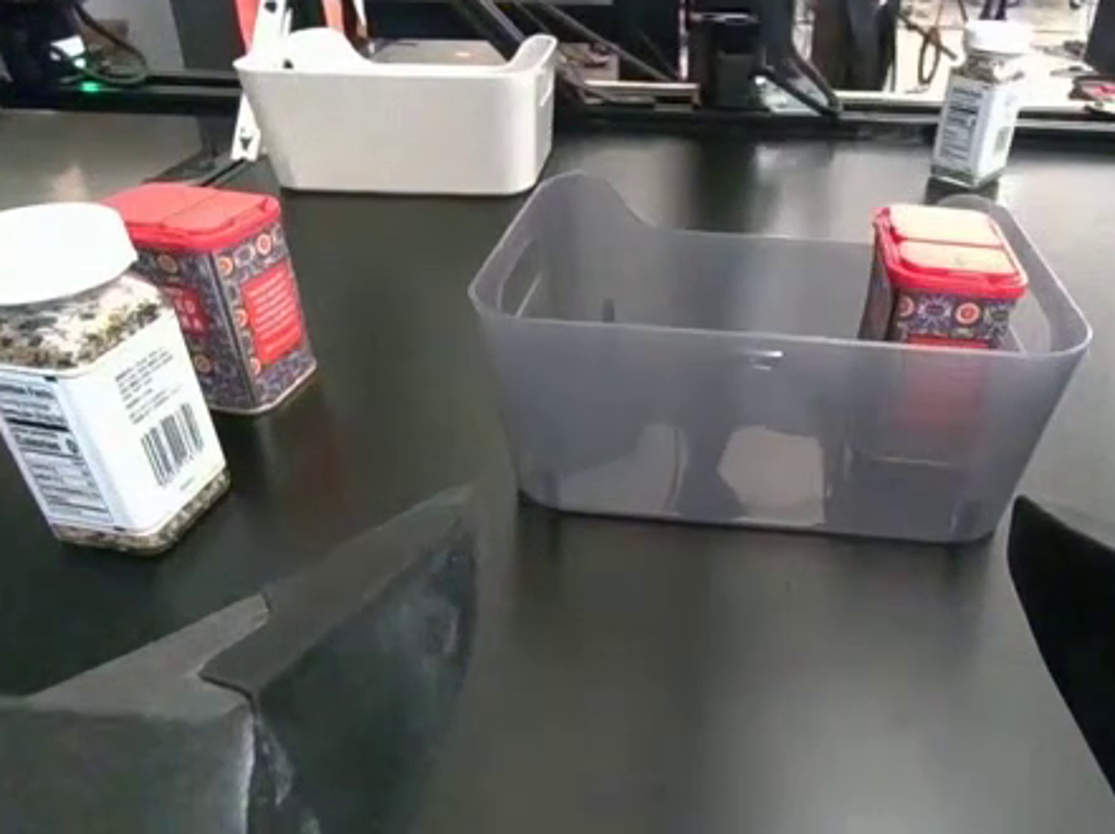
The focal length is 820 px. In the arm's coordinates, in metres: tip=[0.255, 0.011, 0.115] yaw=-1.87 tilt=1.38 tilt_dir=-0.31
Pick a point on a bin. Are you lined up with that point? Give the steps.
Bin: at (779, 357)
Going straight down, the gripper lands: below the image
Offset right in the image ≈ 0.023 m
Offset up in the image ≈ 0.141 m
Image right, in the arm's axes = (cos(yaw), sin(yaw)) = (cos(-1.87), sin(-1.87)) = (-0.295, -0.956)
Image up, in the arm's axes = (-sin(yaw), cos(yaw)) = (0.956, -0.295)
Move = offset right × image right + offset up × image up = 0.023 × (-0.295, -0.956) + 0.141 × (0.956, -0.295) = (0.128, -0.064) m
Goal = tip + move = (0.255, 0.011) + (0.128, -0.064) = (0.383, -0.053) m
Distance to move = √(0.128² + (-0.064)²) = 0.143 m
Lined up (within 0.02 m)? 0.143 ≥ 0.02, so no
